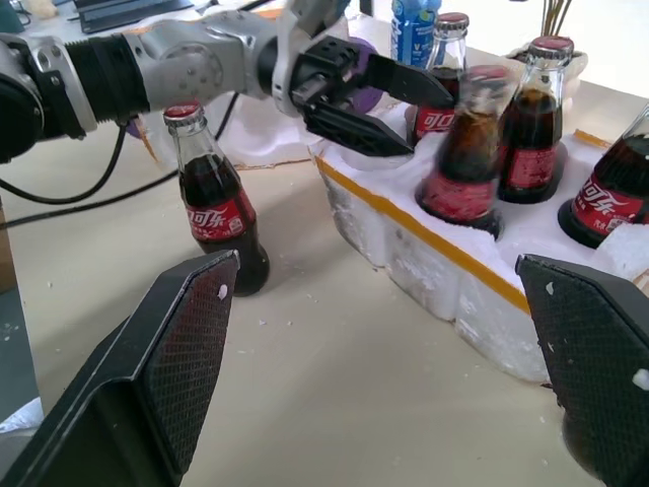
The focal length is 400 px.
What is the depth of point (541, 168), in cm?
31.2
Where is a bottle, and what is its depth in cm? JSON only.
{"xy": [221, 213], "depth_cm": 30.7}
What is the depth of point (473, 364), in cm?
30.4
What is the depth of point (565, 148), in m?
0.324
